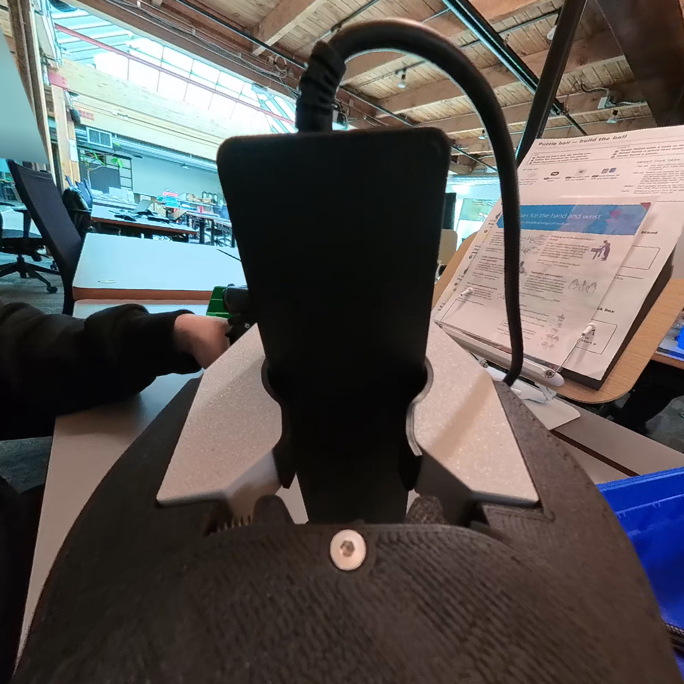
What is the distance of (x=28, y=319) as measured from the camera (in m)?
0.33

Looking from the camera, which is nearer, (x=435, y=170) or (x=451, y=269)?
(x=435, y=170)

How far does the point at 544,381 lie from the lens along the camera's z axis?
0.43 meters

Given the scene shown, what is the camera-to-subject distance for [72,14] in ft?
13.05

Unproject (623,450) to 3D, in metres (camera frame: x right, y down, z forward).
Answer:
(0.431, 0.162, 0.456)

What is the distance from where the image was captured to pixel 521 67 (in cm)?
334.2

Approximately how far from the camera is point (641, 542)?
0.25 meters

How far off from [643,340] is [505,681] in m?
0.50

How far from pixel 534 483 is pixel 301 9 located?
5022mm

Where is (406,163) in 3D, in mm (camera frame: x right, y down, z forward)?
(14, -37, 62)

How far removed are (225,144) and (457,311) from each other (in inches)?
21.48

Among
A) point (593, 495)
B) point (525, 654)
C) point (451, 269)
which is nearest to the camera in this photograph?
point (525, 654)

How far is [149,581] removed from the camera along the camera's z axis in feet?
0.16

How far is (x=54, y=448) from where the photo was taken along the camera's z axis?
11.65 inches

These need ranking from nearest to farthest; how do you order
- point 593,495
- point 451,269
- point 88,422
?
point 593,495
point 88,422
point 451,269

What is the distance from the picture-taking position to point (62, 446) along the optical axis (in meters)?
0.30

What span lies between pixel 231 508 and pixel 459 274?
605 millimetres

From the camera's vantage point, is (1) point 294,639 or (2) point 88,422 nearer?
(1) point 294,639

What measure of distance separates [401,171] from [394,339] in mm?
41

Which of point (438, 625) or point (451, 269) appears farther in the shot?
point (451, 269)

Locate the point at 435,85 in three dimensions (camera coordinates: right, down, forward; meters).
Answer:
(1.546, -4.189, 4.805)

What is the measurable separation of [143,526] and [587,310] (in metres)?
0.54

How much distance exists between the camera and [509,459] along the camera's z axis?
6.8 centimetres
